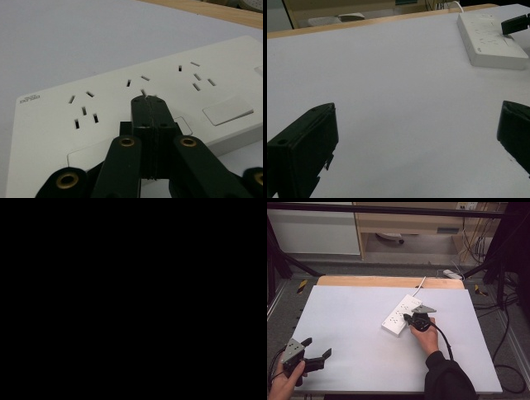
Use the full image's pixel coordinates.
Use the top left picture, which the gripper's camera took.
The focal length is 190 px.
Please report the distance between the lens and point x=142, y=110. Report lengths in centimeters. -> roughly 8.9 cm
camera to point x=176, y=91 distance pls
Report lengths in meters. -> roughly 0.134 m
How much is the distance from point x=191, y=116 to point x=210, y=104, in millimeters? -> roughly 16 mm
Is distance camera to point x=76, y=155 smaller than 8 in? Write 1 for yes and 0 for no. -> 1
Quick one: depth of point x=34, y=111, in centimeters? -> roughly 13.2 cm
